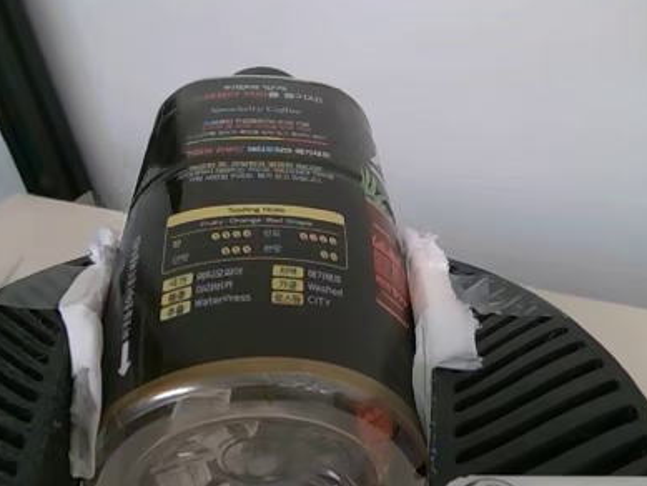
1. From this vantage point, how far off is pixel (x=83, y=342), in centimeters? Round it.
9 cm from the camera.
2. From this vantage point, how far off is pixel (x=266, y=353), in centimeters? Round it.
9 cm from the camera.
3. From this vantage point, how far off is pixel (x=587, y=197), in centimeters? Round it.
37 cm from the camera.
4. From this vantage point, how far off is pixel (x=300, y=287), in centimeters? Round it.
10 cm from the camera.
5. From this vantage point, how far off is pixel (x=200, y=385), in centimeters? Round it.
9 cm from the camera.
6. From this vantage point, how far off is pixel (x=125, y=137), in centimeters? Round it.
51 cm from the camera.
